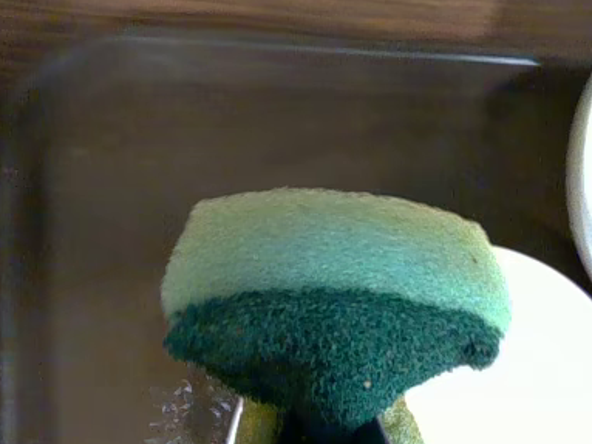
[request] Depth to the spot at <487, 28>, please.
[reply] approximately 237 mm
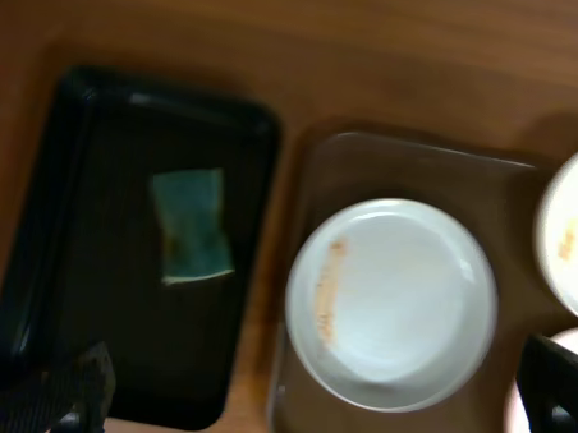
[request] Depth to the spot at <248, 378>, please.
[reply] approximately 372 mm
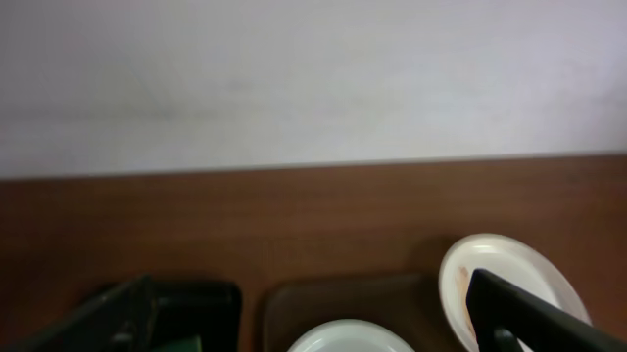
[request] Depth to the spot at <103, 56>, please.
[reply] approximately 416 mm
